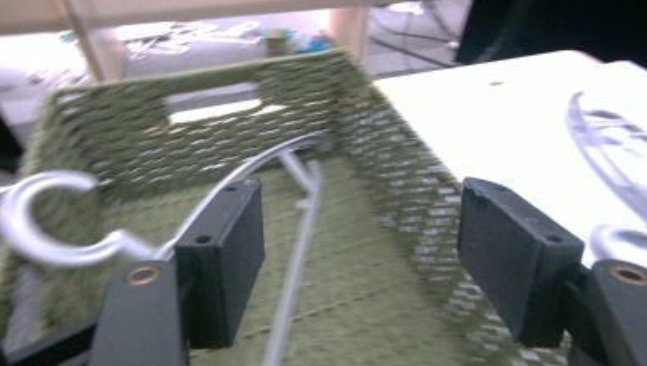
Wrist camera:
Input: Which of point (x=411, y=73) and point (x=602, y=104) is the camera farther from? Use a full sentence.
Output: Of the two, point (x=411, y=73) and point (x=602, y=104), the farther is point (x=411, y=73).
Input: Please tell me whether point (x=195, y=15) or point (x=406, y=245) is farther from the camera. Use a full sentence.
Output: When point (x=195, y=15) and point (x=406, y=245) are compared by camera distance, the farther is point (x=195, y=15).
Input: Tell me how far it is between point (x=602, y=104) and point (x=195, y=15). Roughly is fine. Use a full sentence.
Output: A string stretched from point (x=602, y=104) to point (x=195, y=15) would measure 1496 mm.
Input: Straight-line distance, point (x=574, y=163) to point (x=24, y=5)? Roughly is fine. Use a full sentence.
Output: Between point (x=574, y=163) and point (x=24, y=5), the distance is 1735 mm.
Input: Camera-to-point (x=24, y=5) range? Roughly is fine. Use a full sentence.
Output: Seen from the camera, point (x=24, y=5) lies at a depth of 1309 mm.
